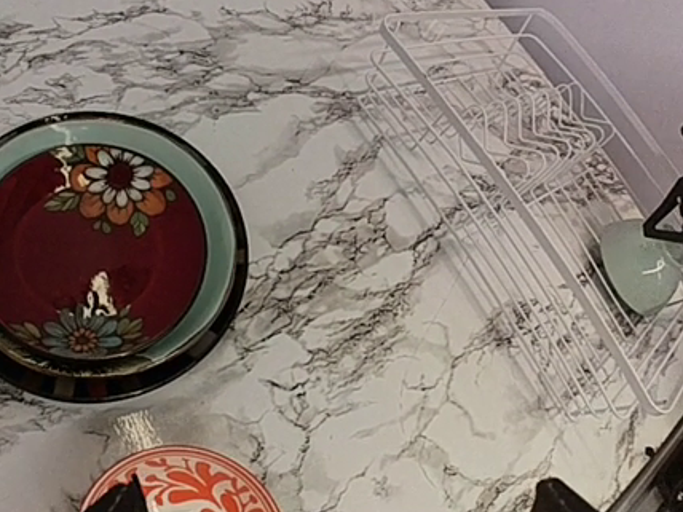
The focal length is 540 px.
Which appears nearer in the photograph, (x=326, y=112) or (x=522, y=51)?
(x=326, y=112)

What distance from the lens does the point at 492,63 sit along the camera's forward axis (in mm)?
691

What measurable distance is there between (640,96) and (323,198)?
522 mm

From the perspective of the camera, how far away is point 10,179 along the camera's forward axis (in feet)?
1.039

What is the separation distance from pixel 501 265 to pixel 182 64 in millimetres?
363

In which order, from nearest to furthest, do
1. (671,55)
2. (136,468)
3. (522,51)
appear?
(136,468)
(671,55)
(522,51)

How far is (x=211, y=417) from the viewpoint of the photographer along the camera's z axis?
0.340 metres

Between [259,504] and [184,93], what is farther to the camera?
[184,93]

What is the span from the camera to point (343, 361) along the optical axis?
398 millimetres

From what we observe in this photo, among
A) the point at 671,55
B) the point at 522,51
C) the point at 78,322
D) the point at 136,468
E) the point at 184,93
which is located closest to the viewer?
the point at 136,468

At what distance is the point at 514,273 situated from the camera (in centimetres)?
51.3

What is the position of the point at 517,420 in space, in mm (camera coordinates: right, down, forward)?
(152, 142, 434)

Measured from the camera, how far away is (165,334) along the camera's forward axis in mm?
315

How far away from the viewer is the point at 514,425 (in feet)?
1.415

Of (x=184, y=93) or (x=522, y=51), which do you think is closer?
(x=184, y=93)

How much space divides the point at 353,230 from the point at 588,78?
51.3 centimetres

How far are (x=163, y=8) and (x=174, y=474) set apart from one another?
1.457ft

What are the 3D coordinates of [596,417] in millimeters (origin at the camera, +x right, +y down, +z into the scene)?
(248, 159, 472)

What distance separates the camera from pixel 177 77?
462mm

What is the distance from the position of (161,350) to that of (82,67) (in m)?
0.279

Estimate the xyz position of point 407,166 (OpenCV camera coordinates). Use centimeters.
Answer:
(6.5, -8.7, 52.1)

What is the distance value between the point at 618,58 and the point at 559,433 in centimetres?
54.2

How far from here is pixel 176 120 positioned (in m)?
0.438
